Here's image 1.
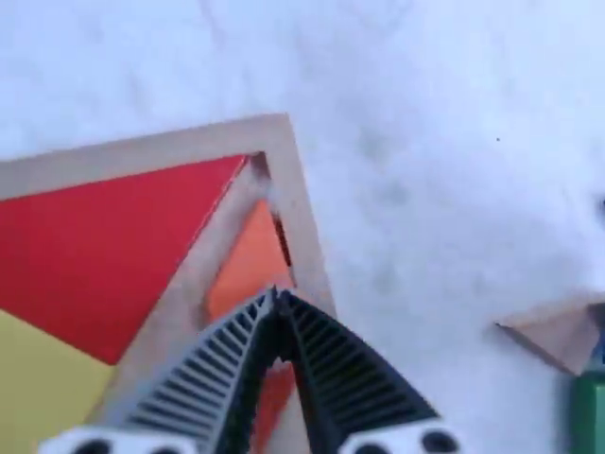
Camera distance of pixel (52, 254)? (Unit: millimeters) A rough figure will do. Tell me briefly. The camera is 112 millimeters from pixel (52, 254).
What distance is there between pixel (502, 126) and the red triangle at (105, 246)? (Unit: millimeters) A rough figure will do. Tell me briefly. Just about 130 millimeters.
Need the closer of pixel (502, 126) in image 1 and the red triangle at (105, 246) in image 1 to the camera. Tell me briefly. The red triangle at (105, 246) in image 1 is in front.
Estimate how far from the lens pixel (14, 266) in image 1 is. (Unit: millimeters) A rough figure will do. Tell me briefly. About 110 millimeters from the camera.
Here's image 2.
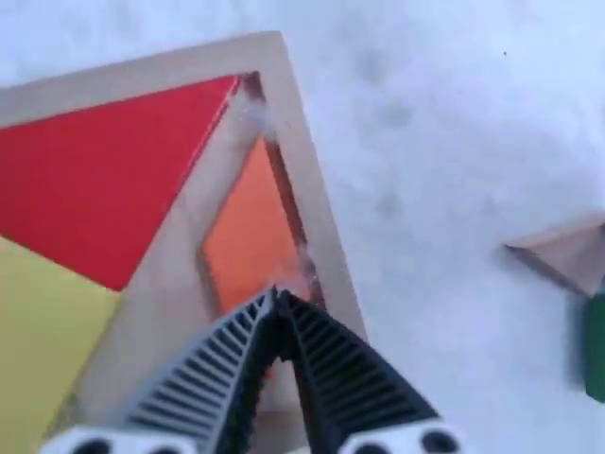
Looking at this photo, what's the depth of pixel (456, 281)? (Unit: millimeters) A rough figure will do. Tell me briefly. Depth: 139 millimeters.
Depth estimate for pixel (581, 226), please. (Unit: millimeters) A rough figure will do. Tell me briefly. 142 millimeters.
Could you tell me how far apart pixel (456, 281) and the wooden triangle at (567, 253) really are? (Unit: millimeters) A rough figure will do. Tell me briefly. approx 38 millimeters
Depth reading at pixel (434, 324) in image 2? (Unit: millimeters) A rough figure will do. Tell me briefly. 139 millimeters, roughly.
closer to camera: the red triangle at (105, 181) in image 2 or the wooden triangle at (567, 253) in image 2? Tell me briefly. The red triangle, it seems.
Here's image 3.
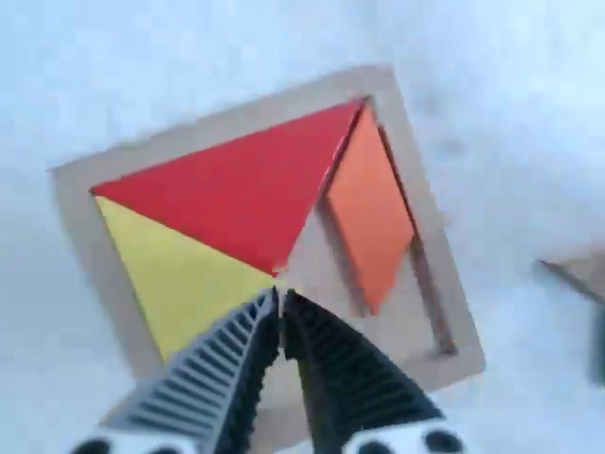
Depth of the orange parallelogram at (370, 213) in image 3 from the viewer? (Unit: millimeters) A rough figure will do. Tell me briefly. It's about 155 millimeters away.
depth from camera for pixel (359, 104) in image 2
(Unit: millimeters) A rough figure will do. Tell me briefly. It's about 131 millimeters away.
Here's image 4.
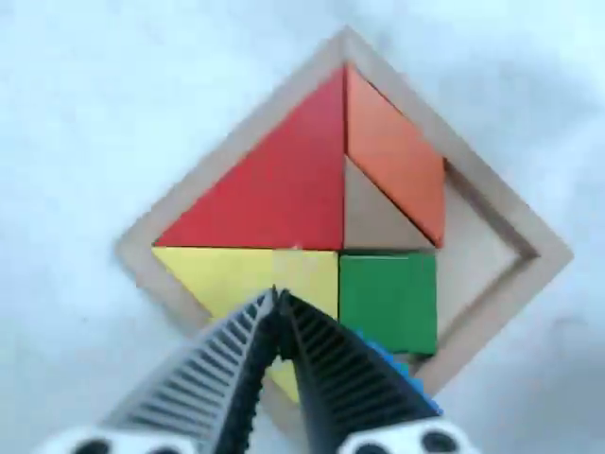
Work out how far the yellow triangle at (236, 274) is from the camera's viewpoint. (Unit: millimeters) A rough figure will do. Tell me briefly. 150 millimeters.
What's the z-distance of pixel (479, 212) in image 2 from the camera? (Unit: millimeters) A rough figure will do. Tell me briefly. About 139 millimeters from the camera.
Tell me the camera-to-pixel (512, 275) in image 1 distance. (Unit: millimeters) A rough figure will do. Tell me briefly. The camera is 145 millimeters from pixel (512, 275) in image 1.
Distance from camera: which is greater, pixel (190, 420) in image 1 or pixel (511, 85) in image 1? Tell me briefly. That's pixel (511, 85) in image 1.
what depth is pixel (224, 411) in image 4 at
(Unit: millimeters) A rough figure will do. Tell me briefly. The camera is 82 millimeters from pixel (224, 411) in image 4.
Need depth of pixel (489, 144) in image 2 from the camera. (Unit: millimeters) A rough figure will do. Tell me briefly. 138 millimeters, roughly.
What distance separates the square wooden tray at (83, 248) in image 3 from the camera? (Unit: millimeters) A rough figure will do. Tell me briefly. It's about 148 millimeters away.
